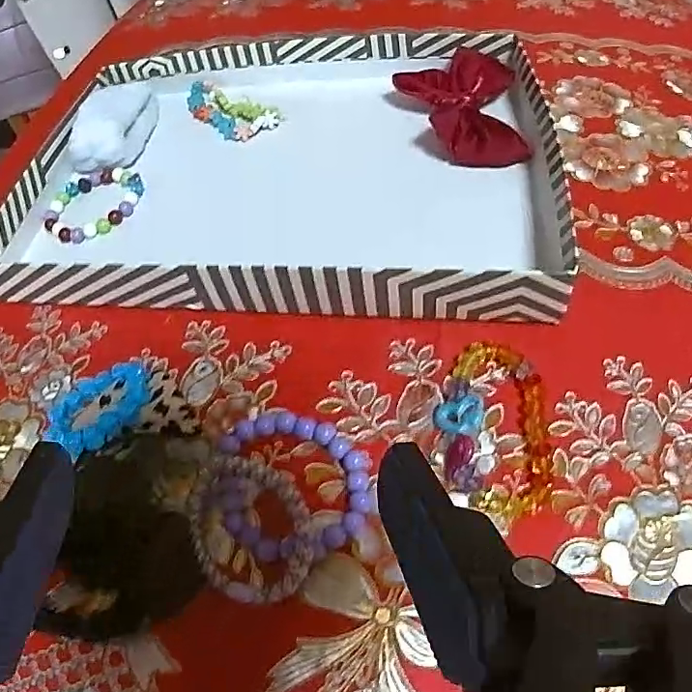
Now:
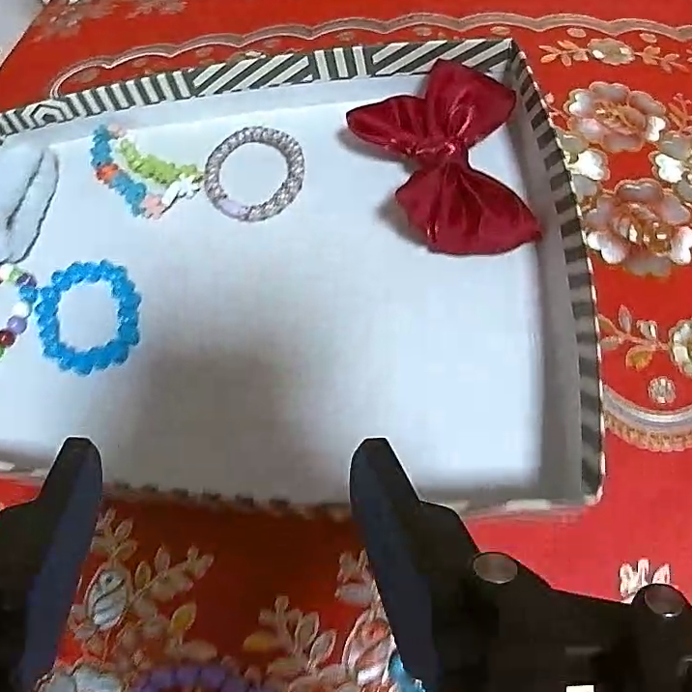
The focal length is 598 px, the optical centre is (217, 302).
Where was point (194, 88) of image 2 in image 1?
[276, 57]
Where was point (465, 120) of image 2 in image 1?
[477, 83]
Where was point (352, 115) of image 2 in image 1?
[396, 77]
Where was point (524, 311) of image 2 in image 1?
[518, 200]
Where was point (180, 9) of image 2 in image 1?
[255, 14]
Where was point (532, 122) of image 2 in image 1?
[526, 89]
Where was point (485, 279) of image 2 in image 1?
[490, 182]
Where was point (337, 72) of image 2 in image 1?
[385, 52]
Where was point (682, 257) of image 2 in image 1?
[637, 180]
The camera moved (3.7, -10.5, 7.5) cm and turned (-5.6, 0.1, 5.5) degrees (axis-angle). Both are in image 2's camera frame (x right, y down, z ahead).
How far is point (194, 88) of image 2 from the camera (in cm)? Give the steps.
In image 1: (276, 57)
Lens distortion: too large to triangulate
Estimated depth ≈ 32.4 cm
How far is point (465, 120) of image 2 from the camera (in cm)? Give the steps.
In image 1: (477, 83)
Lens distortion: too large to triangulate
Estimated depth ≈ 25.4 cm
